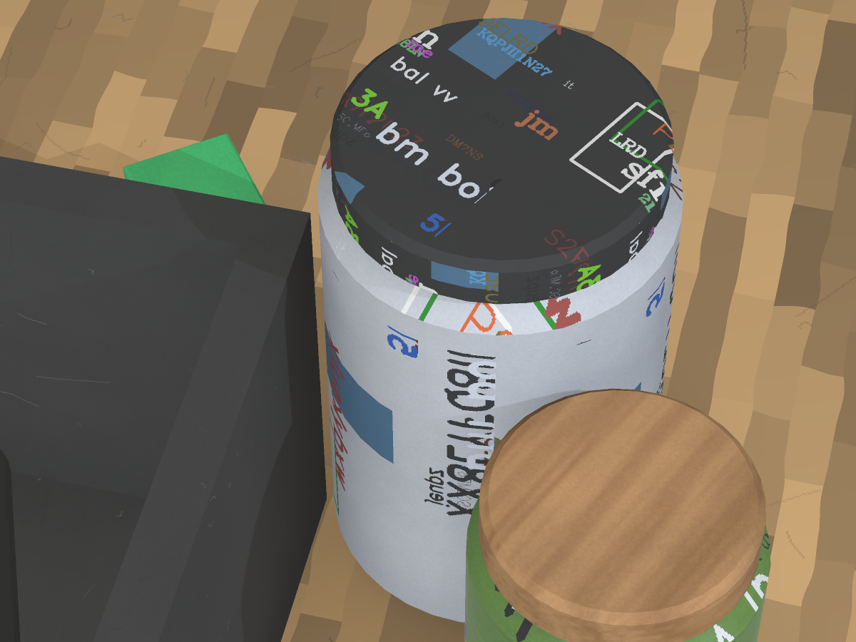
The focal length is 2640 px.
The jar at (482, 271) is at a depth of 585 millimeters.
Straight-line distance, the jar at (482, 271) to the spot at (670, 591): 82 millimeters.
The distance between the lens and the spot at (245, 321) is 611 millimeters.
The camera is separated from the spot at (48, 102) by 818 millimeters.
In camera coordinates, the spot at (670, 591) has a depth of 576 millimeters.
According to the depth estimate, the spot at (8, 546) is 644 millimeters from the camera.
